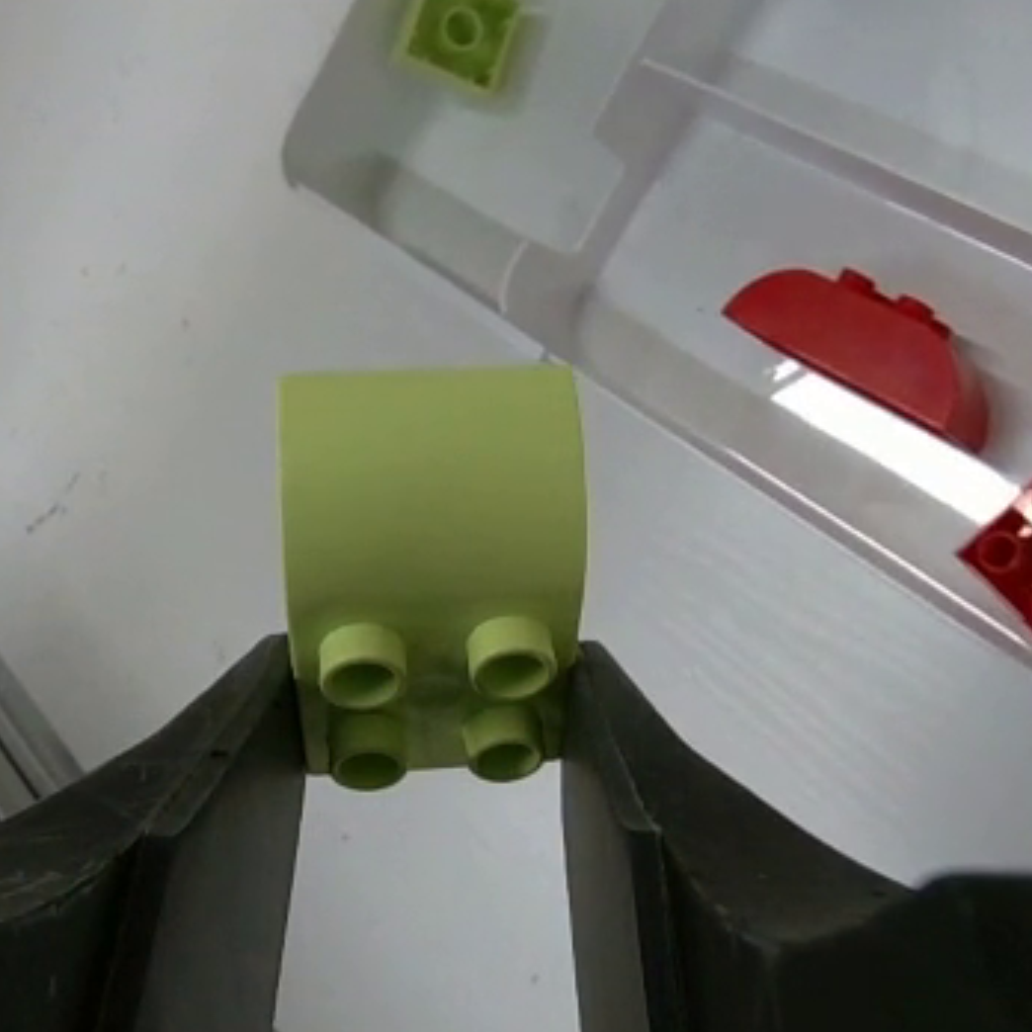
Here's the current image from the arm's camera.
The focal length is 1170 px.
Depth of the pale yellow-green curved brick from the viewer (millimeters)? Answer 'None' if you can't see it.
It's 120 millimeters away.
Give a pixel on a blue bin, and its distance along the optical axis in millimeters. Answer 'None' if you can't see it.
None
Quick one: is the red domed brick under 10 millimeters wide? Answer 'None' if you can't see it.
no
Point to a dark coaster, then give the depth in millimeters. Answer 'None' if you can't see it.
None
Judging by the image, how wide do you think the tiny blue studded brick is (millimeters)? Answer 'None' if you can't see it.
None
